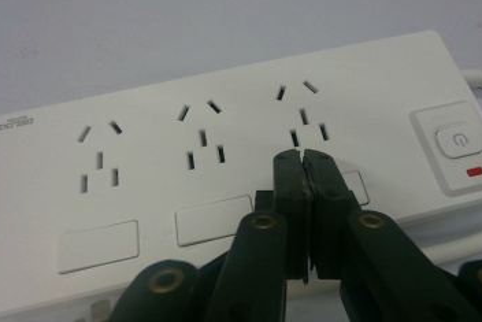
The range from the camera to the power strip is 0.122m.
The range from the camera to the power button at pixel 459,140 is 0.119m.
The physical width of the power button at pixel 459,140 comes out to 0.017m.
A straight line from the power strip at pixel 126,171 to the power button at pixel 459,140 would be 0.136m long.
